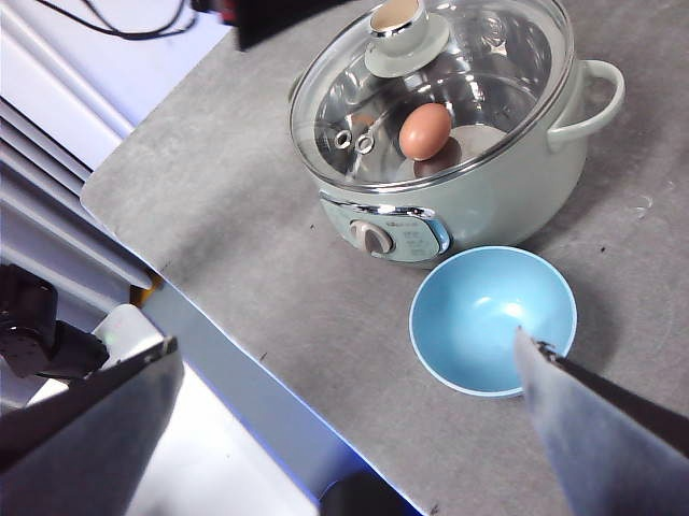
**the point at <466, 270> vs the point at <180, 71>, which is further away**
Looking at the point at <466, 270> and the point at <180, 71>, the one further back is the point at <180, 71>.

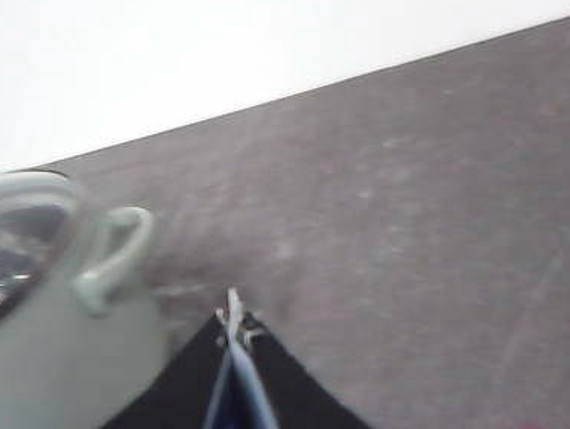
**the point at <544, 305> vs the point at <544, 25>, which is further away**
Looking at the point at <544, 305> and the point at <544, 25>, the one further back is the point at <544, 25>.

